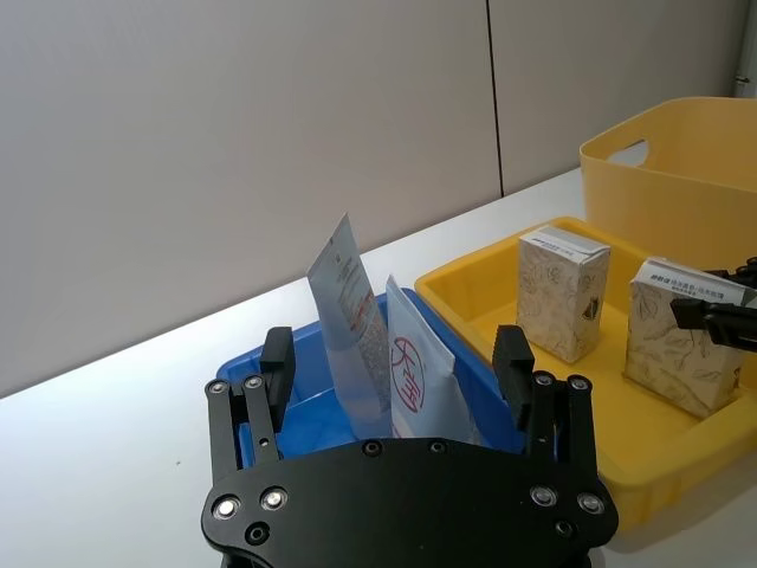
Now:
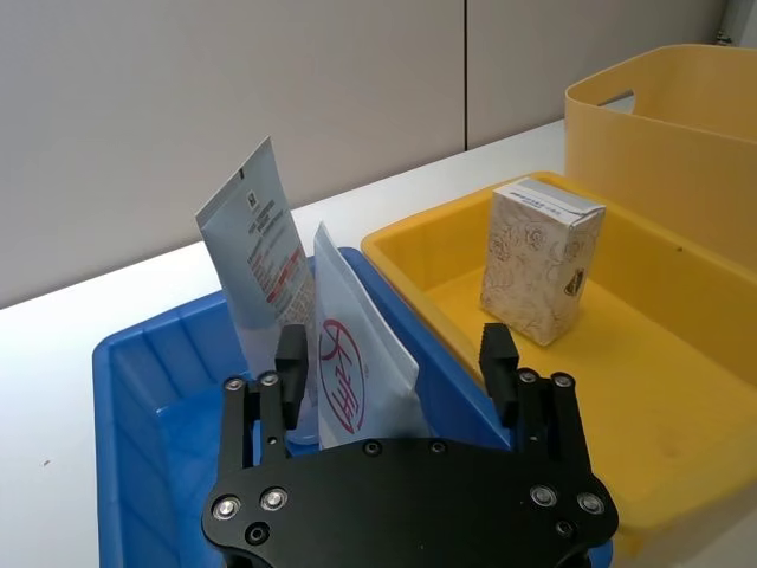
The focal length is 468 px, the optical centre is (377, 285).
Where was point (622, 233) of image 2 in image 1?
[633, 266]
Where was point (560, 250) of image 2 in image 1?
[574, 283]
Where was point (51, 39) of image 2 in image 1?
[175, 142]
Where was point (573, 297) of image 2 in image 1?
[591, 321]
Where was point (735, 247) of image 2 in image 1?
[732, 274]
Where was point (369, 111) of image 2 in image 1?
[415, 171]
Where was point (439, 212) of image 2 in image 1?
[477, 256]
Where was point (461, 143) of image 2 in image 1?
[498, 191]
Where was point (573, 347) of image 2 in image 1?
[597, 363]
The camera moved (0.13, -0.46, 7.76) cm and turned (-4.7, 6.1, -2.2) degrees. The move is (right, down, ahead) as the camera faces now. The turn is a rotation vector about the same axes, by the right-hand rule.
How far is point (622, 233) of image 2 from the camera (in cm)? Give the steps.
Match in image 1: (633, 266)
Lens distortion: small
Corrected for the turn = (633, 266) rotated by (4.7, -6.1, 2.2) degrees = (574, 238)
Shift in x = 574 - 622 = -48 px
Pixels from centre = 574 - 377 = 197 px
Depth = (focal length × move right - pixels from centre × move ahead) / shift = (468 × 0.13 - 197 × 7.76) / (-48) = (60.84 - 1528.72) / (-48) = -1467.88 / (-48) = 30.6 cm
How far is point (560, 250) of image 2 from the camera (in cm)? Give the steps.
Match in image 1: (574, 283)
Lens distortion: small
Corrected for the turn = (574, 283) rotated by (4.7, -6.1, 2.2) degrees = (519, 252)
Shift in x = 519 - 560 = -41 px
Pixels from centre = 519 - 377 = 142 px
Depth = (focal length × move right - pixels from centre × move ahead) / shift = (468 × 0.13 - 142 × 7.76) / (-41) = (60.84 - 1101.92) / (-41) = -1041.08 / (-41) = 25.4 cm
